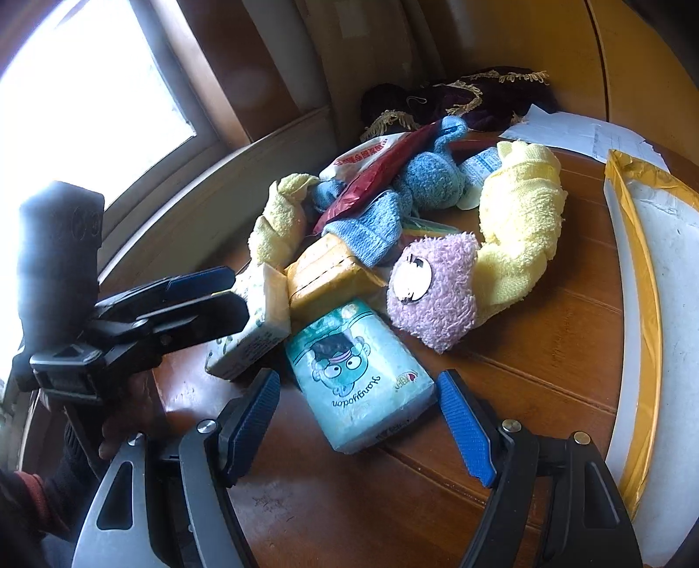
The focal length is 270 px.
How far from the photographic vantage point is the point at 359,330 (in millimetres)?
140

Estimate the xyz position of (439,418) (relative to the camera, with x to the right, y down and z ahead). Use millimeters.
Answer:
(40, 56, 115)

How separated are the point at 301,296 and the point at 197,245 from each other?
9.72 inches

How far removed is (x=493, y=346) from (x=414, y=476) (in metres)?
0.077

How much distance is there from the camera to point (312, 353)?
0.142 meters

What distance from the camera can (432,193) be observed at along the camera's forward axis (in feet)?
0.630

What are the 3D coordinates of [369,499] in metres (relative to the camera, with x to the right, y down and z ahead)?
(0.006, 0.092, 0.099)

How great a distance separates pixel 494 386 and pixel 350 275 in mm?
96

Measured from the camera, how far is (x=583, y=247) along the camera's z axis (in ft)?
0.465

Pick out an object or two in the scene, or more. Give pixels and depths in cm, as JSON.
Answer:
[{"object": "teal pack", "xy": [361, 376], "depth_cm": 12.2}]

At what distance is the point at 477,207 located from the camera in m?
0.203

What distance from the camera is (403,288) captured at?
5.05 inches

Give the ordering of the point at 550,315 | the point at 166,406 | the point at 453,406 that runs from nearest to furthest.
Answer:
the point at 453,406
the point at 550,315
the point at 166,406

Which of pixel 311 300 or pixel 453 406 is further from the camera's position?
pixel 311 300

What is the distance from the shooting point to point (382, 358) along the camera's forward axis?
0.408 ft

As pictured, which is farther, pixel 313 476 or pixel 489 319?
pixel 489 319

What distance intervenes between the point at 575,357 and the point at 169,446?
18.0 centimetres

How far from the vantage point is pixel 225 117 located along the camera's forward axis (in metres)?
0.305
